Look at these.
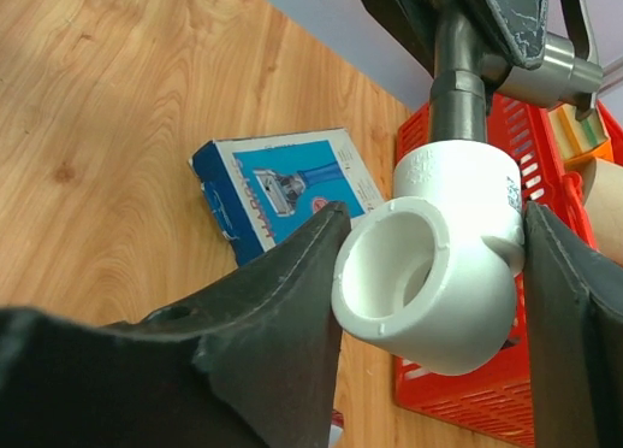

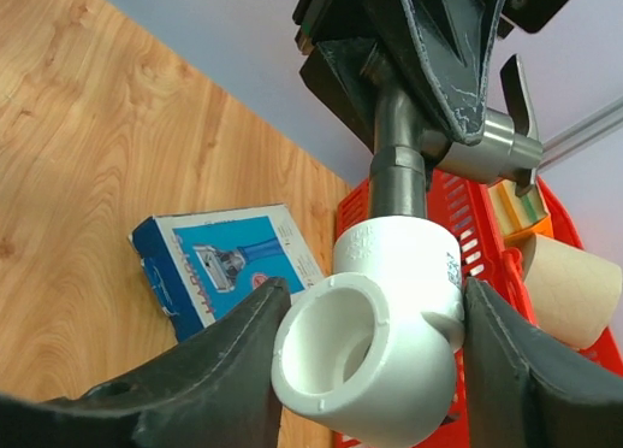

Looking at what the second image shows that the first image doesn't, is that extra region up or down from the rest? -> up
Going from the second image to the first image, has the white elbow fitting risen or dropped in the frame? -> risen
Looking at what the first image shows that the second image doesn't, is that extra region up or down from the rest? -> down
